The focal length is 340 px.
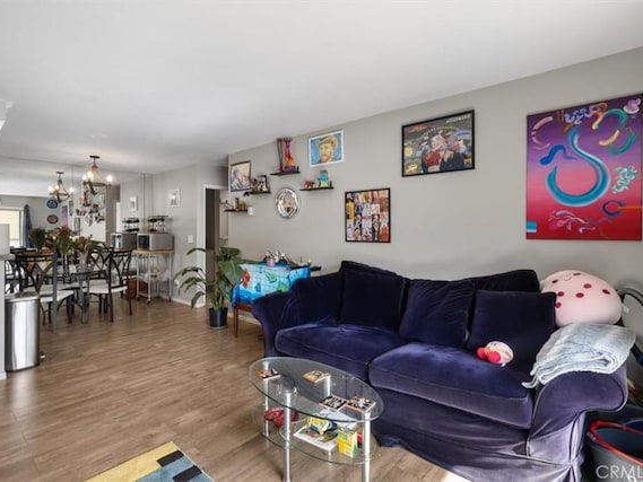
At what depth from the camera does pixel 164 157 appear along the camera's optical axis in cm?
520

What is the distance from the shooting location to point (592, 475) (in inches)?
71.1

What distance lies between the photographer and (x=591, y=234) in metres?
2.40

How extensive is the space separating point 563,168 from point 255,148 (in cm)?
349

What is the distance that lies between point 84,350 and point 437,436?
3.51m

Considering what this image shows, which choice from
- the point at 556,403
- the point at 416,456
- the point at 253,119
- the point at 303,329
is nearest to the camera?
the point at 556,403

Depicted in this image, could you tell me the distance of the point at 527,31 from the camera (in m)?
2.05

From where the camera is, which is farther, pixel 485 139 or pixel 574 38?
pixel 485 139

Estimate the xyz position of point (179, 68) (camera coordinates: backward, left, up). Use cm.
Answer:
(-240, 103, 124)

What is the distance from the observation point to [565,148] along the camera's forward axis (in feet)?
8.14

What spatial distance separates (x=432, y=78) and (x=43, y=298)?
4976 mm

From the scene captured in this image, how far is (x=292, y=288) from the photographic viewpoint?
324 cm

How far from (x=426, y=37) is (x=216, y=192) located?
5.43 meters

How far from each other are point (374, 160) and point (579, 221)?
5.79 ft

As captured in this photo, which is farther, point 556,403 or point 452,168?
point 452,168

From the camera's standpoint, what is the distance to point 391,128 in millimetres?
3343

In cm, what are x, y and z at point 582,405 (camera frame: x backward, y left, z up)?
(-156, -116, -74)

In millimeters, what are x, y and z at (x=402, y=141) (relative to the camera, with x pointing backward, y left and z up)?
(-3260, -769, 948)

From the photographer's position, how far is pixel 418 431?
1.98 metres

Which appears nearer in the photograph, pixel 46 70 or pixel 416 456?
pixel 416 456

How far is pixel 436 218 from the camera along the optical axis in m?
3.09

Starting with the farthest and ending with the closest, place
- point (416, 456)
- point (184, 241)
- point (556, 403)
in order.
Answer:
point (184, 241), point (416, 456), point (556, 403)

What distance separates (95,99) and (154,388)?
2530 millimetres
